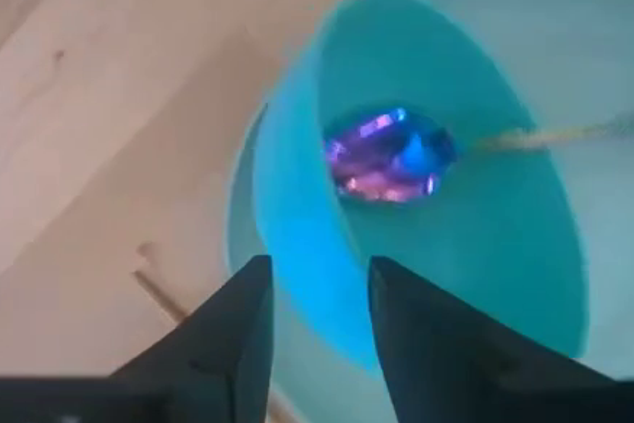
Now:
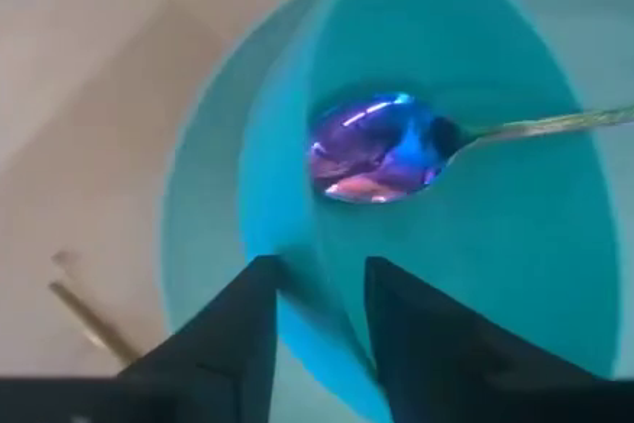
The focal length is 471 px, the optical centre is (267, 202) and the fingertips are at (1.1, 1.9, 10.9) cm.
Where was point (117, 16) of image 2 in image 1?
[193, 46]
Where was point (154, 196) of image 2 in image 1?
[221, 195]
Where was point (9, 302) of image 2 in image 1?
[100, 287]
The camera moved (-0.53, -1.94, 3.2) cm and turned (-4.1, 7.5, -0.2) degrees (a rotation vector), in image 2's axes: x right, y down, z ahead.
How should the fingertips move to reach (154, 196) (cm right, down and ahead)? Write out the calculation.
In image 1: (221, 195)
Lens distortion: small
Corrected for the turn = (221, 195) rotated by (4.1, -7.5, 0.2) degrees = (157, 160)
Shift in y = 160 − 196 = -36 px
Pixels from centre = 160 − 202 = -42 px
Depth = (focal length × move down − pixels from centre × move ahead) ÷ shift = (471 × (-1.94) − (-42) × 3.2) ÷ (-36) = (-913.74 − (-134.4)) ÷ (-36) = -779.34 ÷ (-36) = 21.6 cm
Right of the camera = (x − centre x) × depth ÷ focal length = (154 − 267) × 21.6 ÷ 471 = -5.2 cm
Down from the camera = (y − centre y) × depth ÷ focal length = (196 − 202) × 21.6 ÷ 471 = -0.3 cm
Offset = (right, down, depth) − fingertips = (-5.2, -0.3, 21.6) − (1.1, 1.9, 10.9) = (-6.3, -2.2, 10.7) cm
Is that point where the fingertips would close? no
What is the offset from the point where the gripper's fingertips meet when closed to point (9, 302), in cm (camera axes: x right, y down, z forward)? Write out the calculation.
In image 1: (100, 287)
Lens distortion: small
Corrected for the turn = (100, 287) rotated by (4.1, -7.5, 0.2) degrees = (29, 256)
Shift in y = 256 − 302 = -46 px
Pixels from centre = 256 − 202 = 54 px
Depth = (focal length × move down − pixels from centre × move ahead) ÷ shift = (471 × (-1.94) − 54 × 3.2) ÷ (-46) = (-913.74 − 172.8) ÷ (-46) = -1086.54 ÷ (-46) = 23.6 cm
Right of the camera ≈ -13.1 cm
Down from the camera ≈ 5.1 cm
Offset = (right, down, depth) − fingertips = (-13.1, 5.1, 23.6) − (1.1, 1.9, 10.9) = (-14.2, 3.2, 12.7) cm
Is that point where the fingertips would close? no
